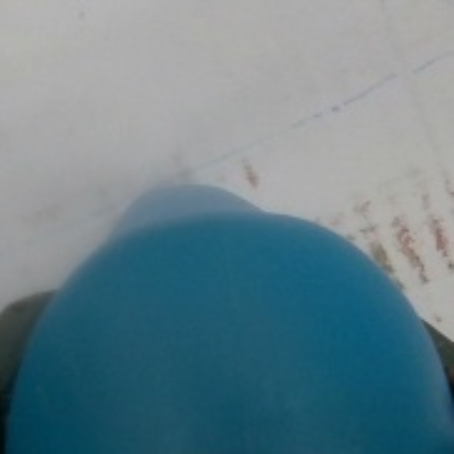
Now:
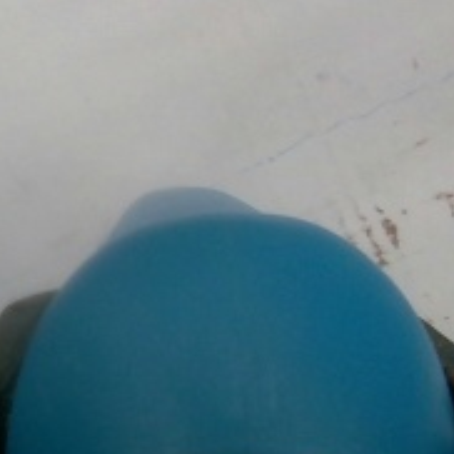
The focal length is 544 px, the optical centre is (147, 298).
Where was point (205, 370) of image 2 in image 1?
moved
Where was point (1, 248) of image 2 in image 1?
out of view
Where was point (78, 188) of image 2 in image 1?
[66, 142]
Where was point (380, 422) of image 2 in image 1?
on the gripper
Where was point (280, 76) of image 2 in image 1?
out of view
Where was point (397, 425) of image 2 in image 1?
on the gripper
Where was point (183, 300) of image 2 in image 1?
moved
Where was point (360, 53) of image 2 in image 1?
out of view
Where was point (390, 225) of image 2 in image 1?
out of view
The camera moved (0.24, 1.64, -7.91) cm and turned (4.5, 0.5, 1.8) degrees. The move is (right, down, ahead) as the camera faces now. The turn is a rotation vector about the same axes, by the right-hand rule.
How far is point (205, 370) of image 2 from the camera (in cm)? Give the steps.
In image 1: it moved, so can't triangulate
Estimated depth ≈ 6.4 cm
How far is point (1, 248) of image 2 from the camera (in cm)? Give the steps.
In image 1: out of view, so can't triangulate
Estimated depth ≈ 29.3 cm
